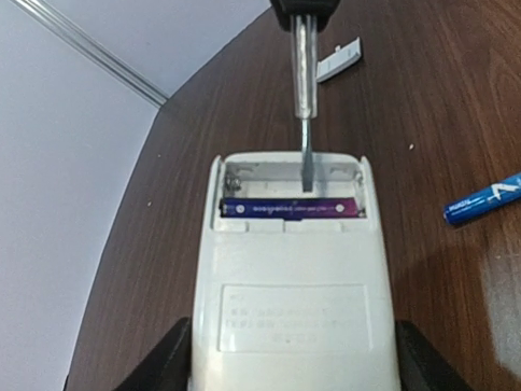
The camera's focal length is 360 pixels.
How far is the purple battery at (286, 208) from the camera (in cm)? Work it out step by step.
True size: about 4.4 cm
Endpoints: (220, 208), (358, 208)
Apparent size = 358 - 220 = 138 px
Distance = focal length * true size / apparent size = 360 * 4.4 / 138 = 11.5 cm
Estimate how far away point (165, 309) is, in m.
0.31
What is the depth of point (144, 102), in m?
0.82
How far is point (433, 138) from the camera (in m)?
0.20
